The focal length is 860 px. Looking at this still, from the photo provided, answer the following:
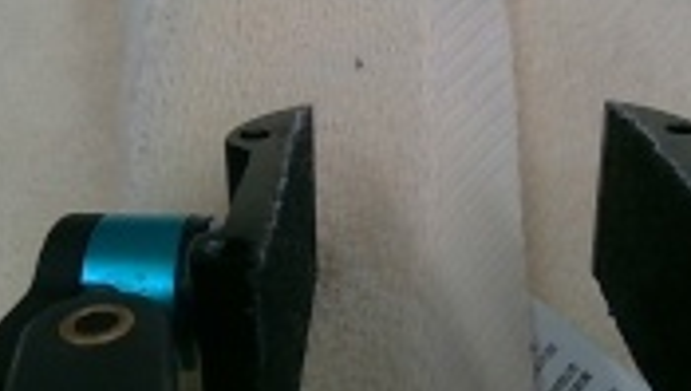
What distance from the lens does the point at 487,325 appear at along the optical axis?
0.111 meters

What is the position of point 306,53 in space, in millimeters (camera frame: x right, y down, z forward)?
(-7, -26, 153)

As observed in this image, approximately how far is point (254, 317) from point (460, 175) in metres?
0.063

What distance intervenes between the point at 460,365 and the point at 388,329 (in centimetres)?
1.1

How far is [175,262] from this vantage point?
0.076m

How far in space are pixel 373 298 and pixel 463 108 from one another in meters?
0.038

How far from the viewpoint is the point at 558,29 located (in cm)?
14.8

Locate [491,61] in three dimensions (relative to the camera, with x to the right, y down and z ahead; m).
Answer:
(0.025, -0.023, 0.143)

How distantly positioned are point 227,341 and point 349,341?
43 mm

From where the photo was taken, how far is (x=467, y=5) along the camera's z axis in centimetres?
15.4

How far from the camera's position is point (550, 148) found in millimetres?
132

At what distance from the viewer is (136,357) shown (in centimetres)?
6.4

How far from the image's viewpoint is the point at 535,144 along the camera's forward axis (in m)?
0.134

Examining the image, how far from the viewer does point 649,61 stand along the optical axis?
0.139 metres

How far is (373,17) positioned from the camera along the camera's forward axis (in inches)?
6.18

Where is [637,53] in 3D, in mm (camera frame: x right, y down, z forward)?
(49, -24, 141)
